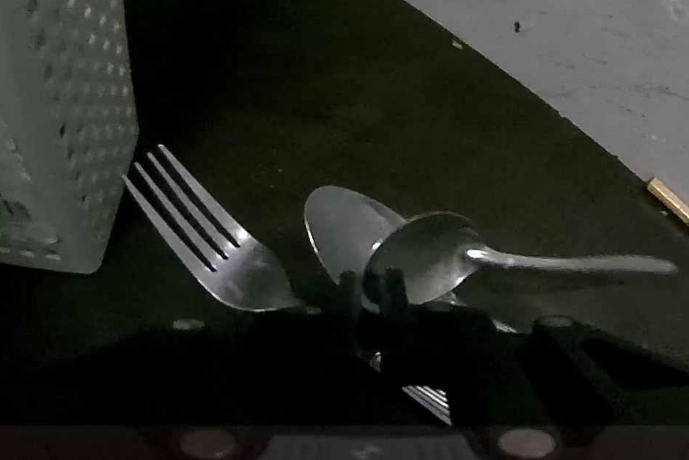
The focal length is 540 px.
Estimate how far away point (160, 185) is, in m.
0.205
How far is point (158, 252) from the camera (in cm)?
19.0
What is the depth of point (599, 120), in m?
0.264
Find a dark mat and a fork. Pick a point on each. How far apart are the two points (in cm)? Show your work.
Dark mat: pixel (330, 55), depth ≈ 26.6 cm
Fork: pixel (207, 240), depth ≈ 19.5 cm
Gap across the image ≈ 9.2 cm
Depth gap = 26.6 - 19.5 = 7.1 cm
Total distance = √(gap across the image² + depth gap²) = √(9.2² + 7.1²) = 11.6 cm
